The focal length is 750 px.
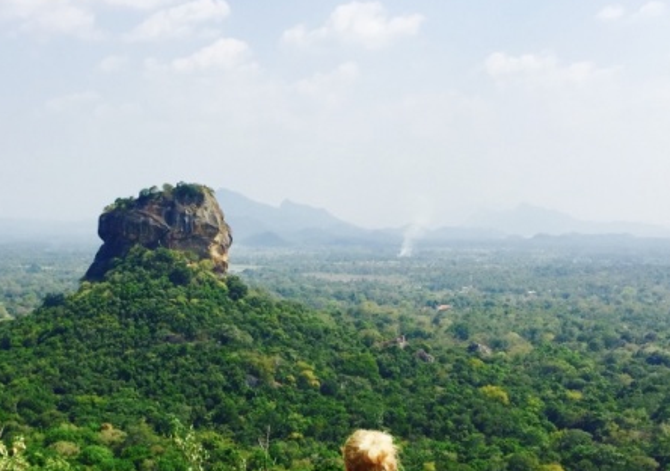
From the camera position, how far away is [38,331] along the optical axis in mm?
58963

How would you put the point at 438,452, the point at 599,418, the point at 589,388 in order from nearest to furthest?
the point at 438,452
the point at 599,418
the point at 589,388

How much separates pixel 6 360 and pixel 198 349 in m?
14.6

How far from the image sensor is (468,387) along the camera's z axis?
204 feet

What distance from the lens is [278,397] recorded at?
53.6 m

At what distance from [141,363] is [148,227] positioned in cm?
1924

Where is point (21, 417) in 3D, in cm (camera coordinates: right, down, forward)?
(-1956, 1135, 4448)

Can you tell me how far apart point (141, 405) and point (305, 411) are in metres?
11.5

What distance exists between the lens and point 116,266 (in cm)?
7028

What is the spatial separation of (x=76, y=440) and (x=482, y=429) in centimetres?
2807

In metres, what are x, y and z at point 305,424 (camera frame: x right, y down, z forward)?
(-1.98, 12.68, 48.76)

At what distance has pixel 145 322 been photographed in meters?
60.9

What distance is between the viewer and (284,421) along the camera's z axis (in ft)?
160

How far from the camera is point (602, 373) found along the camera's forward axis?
76.6 m

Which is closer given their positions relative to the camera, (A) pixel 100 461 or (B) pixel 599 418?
(A) pixel 100 461

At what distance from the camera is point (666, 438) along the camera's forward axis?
168 ft

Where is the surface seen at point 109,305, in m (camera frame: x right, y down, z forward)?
(-19.43, 6.07, 62.66)

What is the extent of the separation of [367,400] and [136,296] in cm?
2249

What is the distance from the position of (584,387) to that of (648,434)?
613 inches

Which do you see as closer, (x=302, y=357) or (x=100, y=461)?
(x=100, y=461)

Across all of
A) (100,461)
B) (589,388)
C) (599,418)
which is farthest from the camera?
(589,388)

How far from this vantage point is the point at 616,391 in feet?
222

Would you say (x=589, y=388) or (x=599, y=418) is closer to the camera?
(x=599, y=418)
